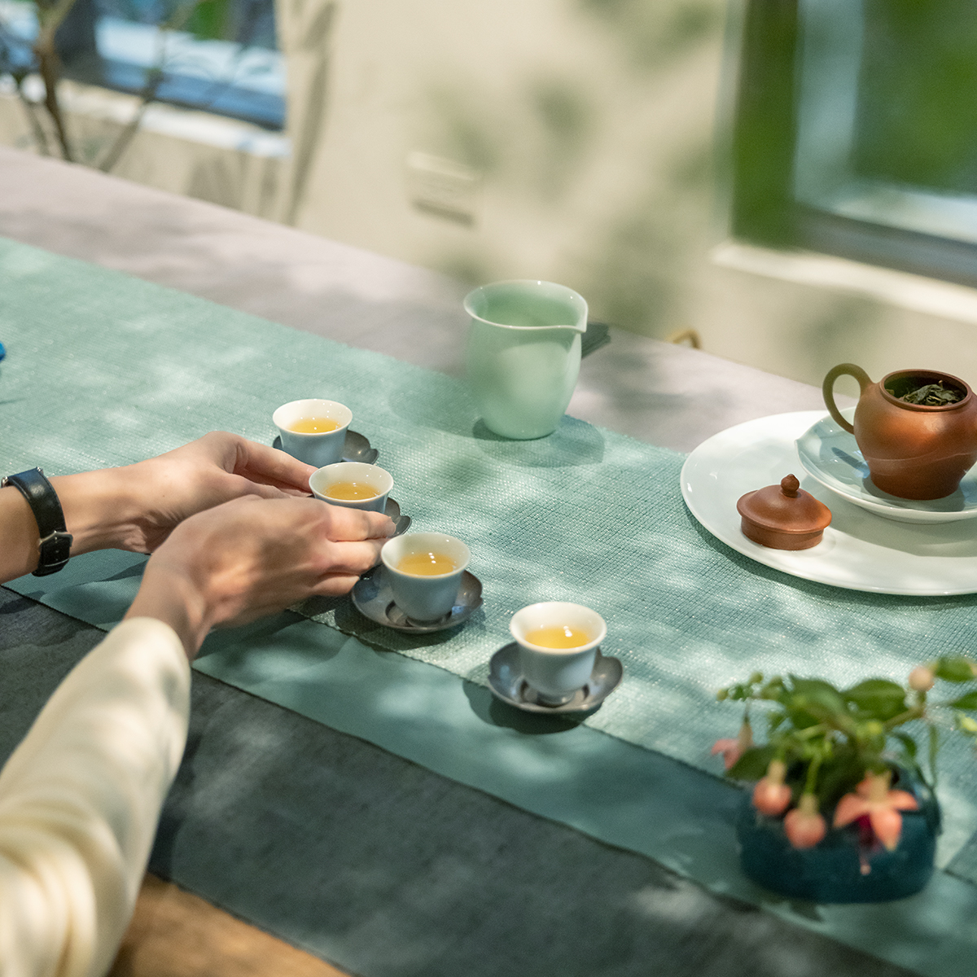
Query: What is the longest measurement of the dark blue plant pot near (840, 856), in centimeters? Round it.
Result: ~10 centimetres.
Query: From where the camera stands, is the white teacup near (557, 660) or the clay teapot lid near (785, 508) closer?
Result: The white teacup.
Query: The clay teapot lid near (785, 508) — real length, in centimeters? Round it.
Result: ~6 centimetres.
